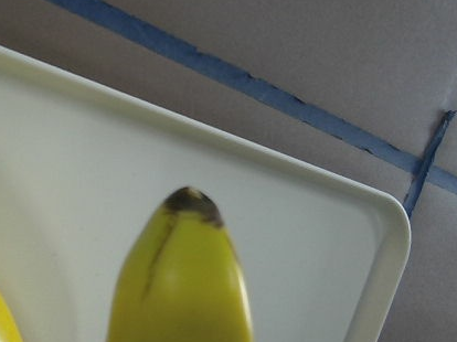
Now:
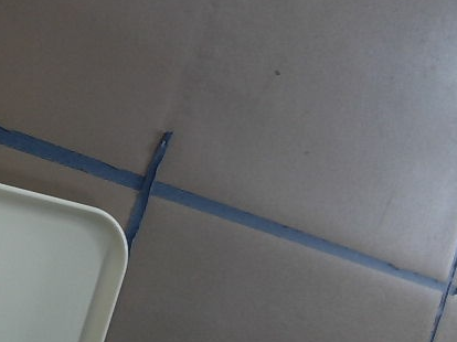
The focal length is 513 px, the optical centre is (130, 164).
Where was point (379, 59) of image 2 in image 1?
out of view
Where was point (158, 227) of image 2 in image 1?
[428, 217]
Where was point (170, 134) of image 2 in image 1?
[453, 113]
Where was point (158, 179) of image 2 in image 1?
[435, 163]
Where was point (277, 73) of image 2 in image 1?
out of view
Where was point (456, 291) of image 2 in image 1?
out of view
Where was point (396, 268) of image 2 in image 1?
out of view
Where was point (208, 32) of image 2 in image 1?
out of view
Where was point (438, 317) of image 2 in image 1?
out of view
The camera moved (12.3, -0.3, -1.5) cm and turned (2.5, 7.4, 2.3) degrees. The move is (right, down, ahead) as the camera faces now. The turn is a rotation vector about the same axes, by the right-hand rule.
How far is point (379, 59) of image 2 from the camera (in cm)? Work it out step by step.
Match in image 1: out of view, so can't triangulate
Depth by eye ≈ 44.0 cm
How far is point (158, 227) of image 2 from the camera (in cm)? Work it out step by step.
Match in image 1: (428, 217)
Lens distortion: small
Without the rotation = (428, 217) rotated by (-2.5, -7.4, -2.3) degrees = (348, 226)
Parallax in x = 348 − 158 = 190 px
Pixels from centre = 348 − 130 = 218 px
Depth = (focal length × move right − pixels from centre × move ahead) ÷ parallax = (513 × 12.3 − 218 × (-1.5)) ÷ 190 = (6309.9 − (-327)) ÷ 190 = 6636.9 ÷ 190 = 34.9 cm
